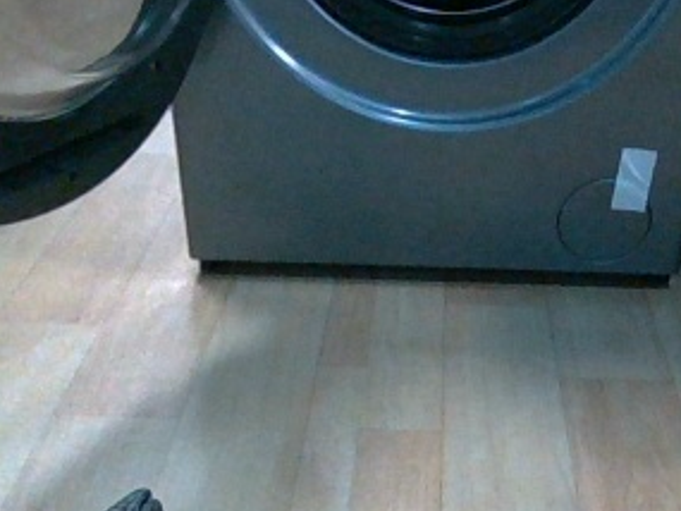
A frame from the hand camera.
Which is farther away in this picture, point (338, 39) or point (307, 290)?
=> Point (307, 290)
From this vantage point, how far off is point (653, 29), in cm? Round it.
=> 99 centimetres
Depth estimate for point (665, 457), please. In cm, please. Round it.
=> 91 centimetres
Point (524, 383) and point (409, 452): distance, in cm? Round it.
=> 17 centimetres
Give the depth of point (393, 309) relative to the camera. In cm, please. Round it.
=> 115 centimetres
